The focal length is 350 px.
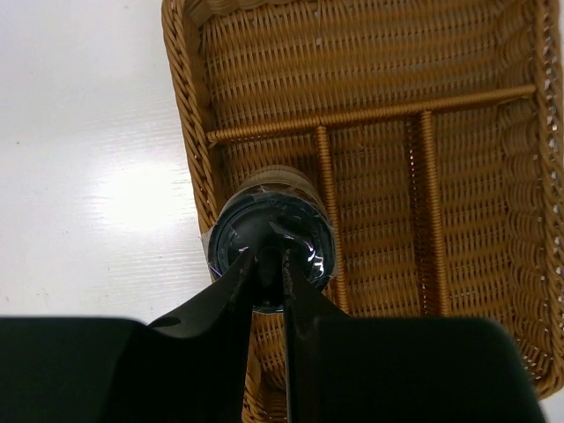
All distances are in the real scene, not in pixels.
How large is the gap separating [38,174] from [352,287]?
32.3cm

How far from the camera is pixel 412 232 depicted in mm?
332

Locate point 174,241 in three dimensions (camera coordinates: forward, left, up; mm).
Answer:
(340, 106, -27)

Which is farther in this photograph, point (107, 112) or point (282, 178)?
point (107, 112)

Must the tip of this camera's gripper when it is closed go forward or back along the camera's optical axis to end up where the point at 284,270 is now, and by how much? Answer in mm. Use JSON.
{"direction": "back", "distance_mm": 33}

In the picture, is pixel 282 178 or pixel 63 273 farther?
pixel 63 273

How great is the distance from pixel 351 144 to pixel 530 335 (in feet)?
0.81

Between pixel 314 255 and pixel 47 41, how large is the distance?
0.33 metres

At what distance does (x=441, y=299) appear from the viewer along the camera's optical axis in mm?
290

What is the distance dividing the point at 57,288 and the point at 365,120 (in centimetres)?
33.7

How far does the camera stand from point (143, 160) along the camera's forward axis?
1.077 feet

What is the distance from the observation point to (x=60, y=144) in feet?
1.07

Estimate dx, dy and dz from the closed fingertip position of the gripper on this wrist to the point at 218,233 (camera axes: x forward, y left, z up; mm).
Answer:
(13, 24, 8)

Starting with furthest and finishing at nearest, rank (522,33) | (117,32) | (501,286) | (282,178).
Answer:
1. (501,286)
2. (117,32)
3. (522,33)
4. (282,178)

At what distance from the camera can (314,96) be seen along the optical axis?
1.031 ft

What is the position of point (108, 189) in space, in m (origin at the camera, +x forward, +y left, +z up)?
(0.332, 0.167, 0.024)

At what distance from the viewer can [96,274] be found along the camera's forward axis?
0.34 m

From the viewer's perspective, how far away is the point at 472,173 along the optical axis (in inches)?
12.79

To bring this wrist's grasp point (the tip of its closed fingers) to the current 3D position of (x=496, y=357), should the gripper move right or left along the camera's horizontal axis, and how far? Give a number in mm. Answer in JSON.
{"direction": "right", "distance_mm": 26}

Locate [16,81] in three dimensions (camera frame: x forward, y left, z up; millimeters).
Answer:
(317, 246, 123)

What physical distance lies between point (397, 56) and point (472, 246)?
7.59 inches

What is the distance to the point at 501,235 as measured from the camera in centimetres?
33.2

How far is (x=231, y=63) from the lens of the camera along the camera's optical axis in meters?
0.31

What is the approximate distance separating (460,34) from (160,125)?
0.28 metres

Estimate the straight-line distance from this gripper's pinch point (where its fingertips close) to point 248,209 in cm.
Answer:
2.4

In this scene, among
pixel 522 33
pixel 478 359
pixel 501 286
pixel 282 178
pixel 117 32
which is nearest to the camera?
pixel 478 359

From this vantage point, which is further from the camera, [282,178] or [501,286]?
[501,286]
